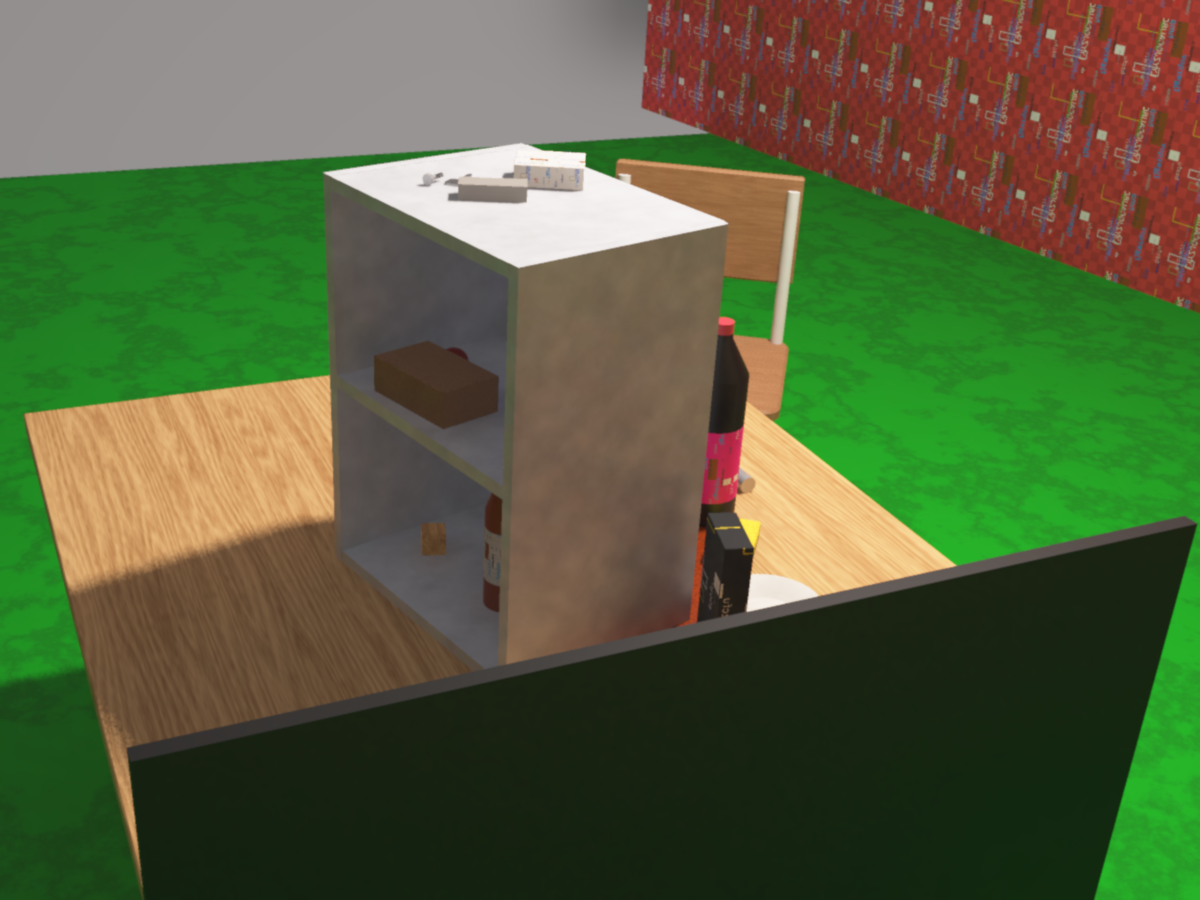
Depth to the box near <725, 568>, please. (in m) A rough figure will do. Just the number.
1.7
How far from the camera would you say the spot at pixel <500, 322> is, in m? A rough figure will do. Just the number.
2.0
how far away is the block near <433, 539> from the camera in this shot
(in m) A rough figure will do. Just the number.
2.0
